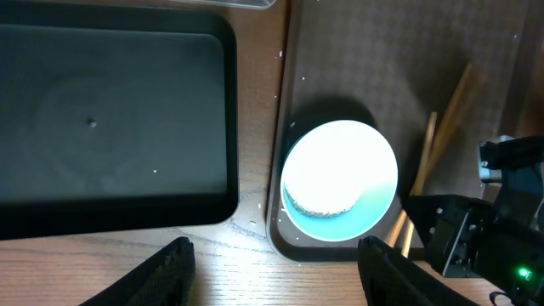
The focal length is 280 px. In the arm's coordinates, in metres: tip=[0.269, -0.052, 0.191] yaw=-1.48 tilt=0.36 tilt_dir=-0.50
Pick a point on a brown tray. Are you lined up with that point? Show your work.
Brown tray: pixel (380, 53)
Spot straight below the gripper: (234, 160)
Offset right in the picture: about 0.159 m
Offset up in the picture: about 0.110 m
Picture right, in the arm's axes = (cos(yaw), sin(yaw)) = (cos(-1.48), sin(-1.48)) = (0.091, -0.996)
Picture up, in the arm's axes = (-sin(yaw), cos(yaw)) = (0.996, 0.091)
Move = offset right * picture right + offset up * picture up = 0.159 * (0.091, -0.996) + 0.110 * (0.996, 0.091) = (0.124, -0.148) m
Goal = tip + move = (0.269, -0.052) + (0.124, -0.148) = (0.393, -0.200) m
Distance to move = sqrt(0.124^2 + (-0.148)^2) = 0.193 m
Lined up (within 0.02 m)? 0.193 >= 0.02, so no
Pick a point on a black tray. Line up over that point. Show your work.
Black tray: pixel (120, 141)
Spot straight below the gripper: (234, 160)
Offset right in the picture: about -0.108 m
Offset up in the picture: about 0.017 m
Picture right, in the arm's axes = (cos(yaw), sin(yaw)) = (cos(-1.48), sin(-1.48)) = (0.091, -0.996)
Picture up, in the arm's axes = (-sin(yaw), cos(yaw)) = (0.996, 0.091)
Move = offset right * picture right + offset up * picture up = -0.108 * (0.091, -0.996) + 0.017 * (0.996, 0.091) = (0.007, 0.109) m
Goal = tip + move = (0.269, -0.052) + (0.007, 0.109) = (0.276, 0.057) m
Distance to move = sqrt(0.007^2 + 0.109^2) = 0.109 m
Lined up before moving (within 0.02 m)? 0.109 >= 0.02, so no
